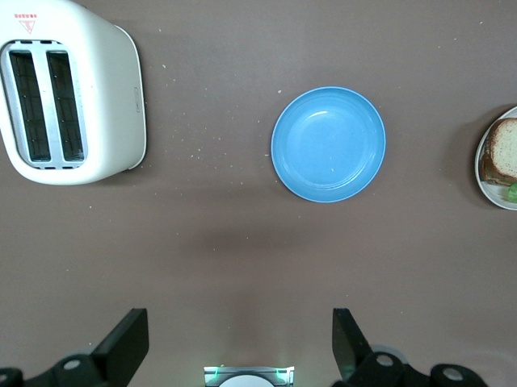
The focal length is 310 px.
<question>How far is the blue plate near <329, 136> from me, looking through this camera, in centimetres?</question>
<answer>54.9</answer>
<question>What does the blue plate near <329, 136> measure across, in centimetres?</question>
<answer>19.6</answer>
